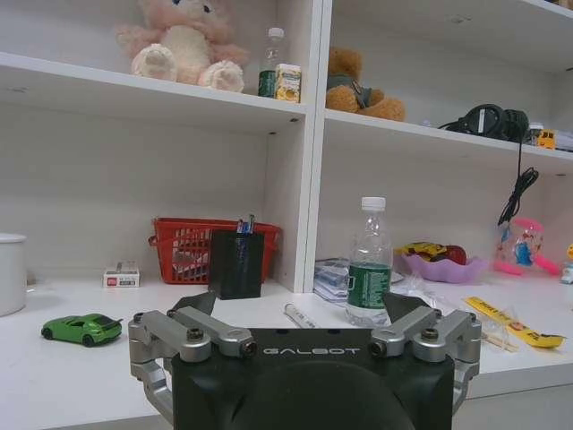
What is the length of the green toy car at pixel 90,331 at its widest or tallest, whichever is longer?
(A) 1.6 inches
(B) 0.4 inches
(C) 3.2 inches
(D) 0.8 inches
C
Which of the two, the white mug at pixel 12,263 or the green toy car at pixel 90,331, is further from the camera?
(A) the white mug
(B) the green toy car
A
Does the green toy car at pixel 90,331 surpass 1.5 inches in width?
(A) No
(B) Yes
A
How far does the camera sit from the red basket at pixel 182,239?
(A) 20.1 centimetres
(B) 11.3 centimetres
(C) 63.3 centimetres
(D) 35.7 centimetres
C
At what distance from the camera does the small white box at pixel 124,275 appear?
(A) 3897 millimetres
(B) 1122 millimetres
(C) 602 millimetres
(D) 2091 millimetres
C
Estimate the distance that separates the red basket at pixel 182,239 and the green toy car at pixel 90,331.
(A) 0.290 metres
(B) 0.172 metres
A
